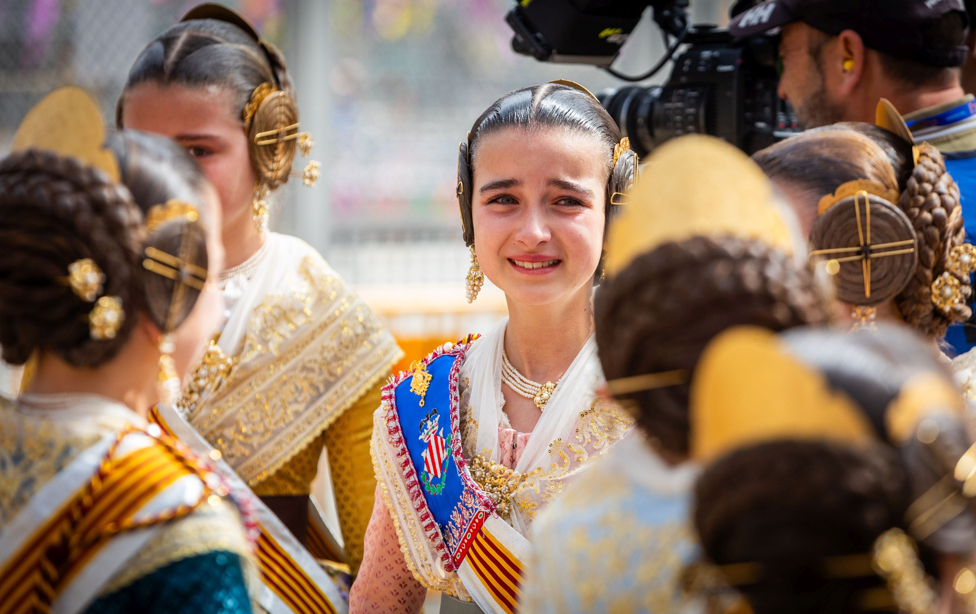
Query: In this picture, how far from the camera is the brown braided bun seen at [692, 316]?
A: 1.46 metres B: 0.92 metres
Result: B
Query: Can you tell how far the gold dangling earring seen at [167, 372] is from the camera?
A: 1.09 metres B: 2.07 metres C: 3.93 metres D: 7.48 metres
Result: A
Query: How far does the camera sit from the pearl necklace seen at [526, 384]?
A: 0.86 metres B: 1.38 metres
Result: B
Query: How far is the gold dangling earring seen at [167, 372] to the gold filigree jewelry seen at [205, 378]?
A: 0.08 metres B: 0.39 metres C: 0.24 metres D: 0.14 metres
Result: B
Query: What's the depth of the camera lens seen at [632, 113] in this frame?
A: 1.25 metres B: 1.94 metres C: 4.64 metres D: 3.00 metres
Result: B
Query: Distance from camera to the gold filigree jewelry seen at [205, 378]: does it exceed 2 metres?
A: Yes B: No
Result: B
